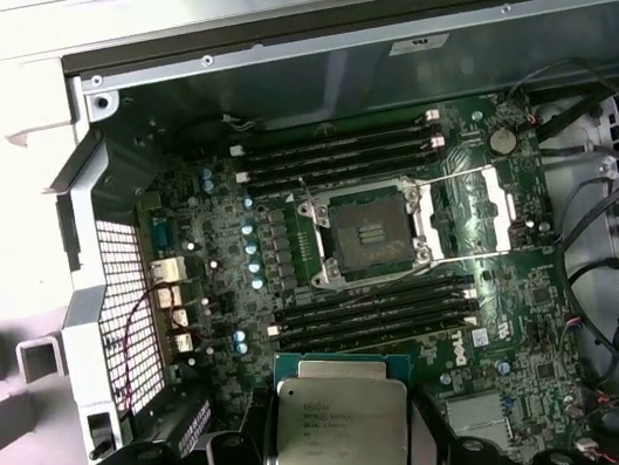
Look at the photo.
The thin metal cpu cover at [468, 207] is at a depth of 357 millimetres.
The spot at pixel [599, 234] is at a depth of 374 millimetres.
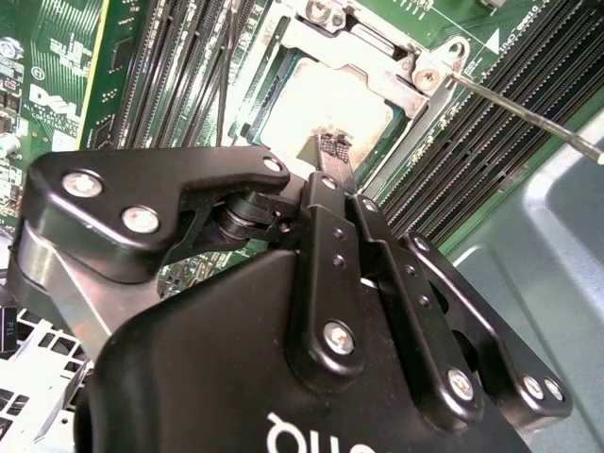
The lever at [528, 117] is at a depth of 99 millimetres.
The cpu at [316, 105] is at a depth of 143 millimetres.
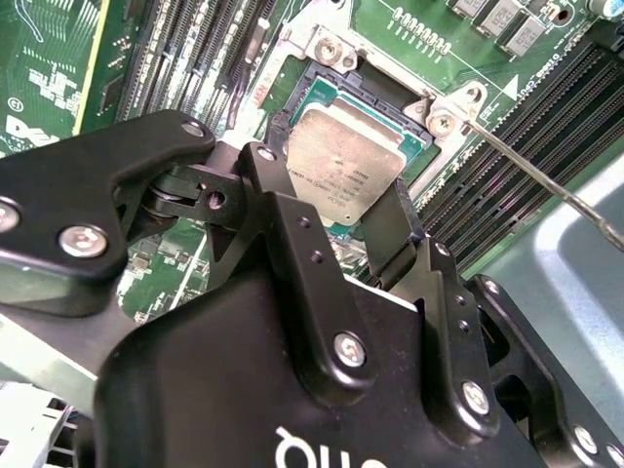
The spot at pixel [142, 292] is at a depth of 198 millimetres.
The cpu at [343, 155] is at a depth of 143 millimetres.
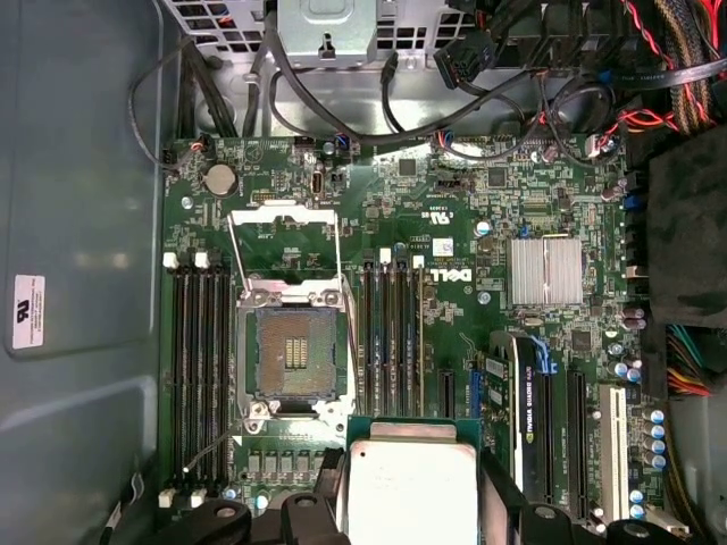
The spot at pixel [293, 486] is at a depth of 286 millimetres.
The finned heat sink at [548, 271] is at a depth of 280 millimetres.
